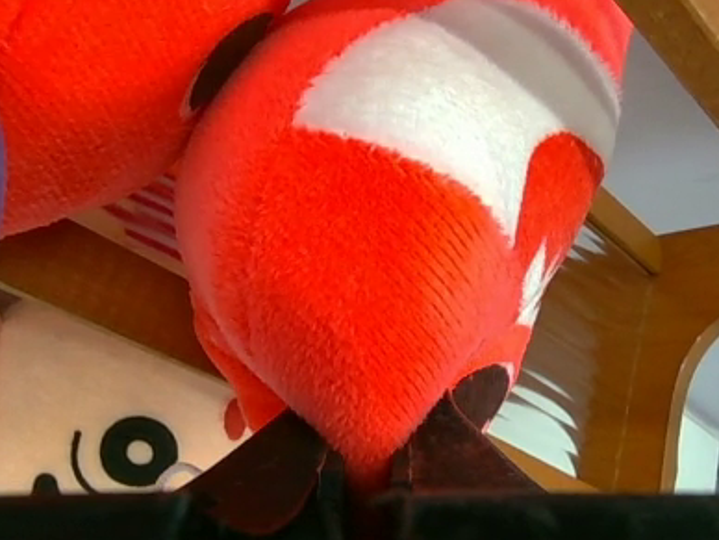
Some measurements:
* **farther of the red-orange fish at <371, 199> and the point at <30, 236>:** The point at <30, 236>
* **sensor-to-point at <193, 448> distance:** 224 mm
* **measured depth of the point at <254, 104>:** 107 mm
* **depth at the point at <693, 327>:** 303 mm
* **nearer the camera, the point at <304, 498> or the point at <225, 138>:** The point at <304, 498>
